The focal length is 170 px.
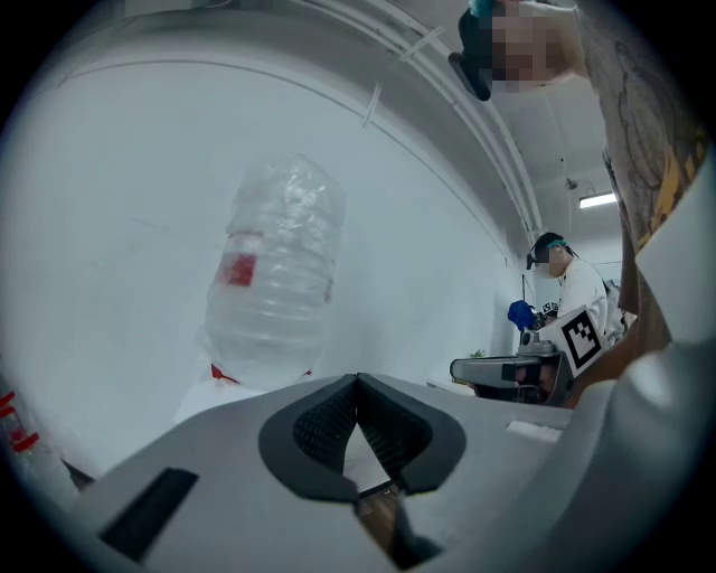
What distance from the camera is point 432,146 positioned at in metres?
1.181

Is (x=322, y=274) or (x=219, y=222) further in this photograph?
(x=219, y=222)

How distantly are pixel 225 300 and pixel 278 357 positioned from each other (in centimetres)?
14.0

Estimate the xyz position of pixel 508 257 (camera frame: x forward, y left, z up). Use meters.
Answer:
(2.259, -2.514, 0.484)

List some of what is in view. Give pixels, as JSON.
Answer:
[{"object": "white wall", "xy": [112, 224]}]

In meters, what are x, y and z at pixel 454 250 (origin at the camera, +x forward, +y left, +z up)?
(1.139, -0.715, 0.273)

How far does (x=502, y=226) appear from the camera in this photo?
2228mm

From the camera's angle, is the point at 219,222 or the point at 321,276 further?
the point at 219,222

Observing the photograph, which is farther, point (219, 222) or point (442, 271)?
point (442, 271)

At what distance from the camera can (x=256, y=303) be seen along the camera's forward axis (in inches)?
10.21

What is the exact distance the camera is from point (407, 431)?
0.056 m

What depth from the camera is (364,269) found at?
2.259ft

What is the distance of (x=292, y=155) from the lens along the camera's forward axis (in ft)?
0.952

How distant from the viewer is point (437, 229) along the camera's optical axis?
40.71 inches

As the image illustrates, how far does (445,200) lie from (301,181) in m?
1.271

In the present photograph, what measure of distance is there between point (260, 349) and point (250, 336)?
0.031 m

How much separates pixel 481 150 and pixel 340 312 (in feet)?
7.049

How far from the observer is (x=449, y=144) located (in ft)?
4.519
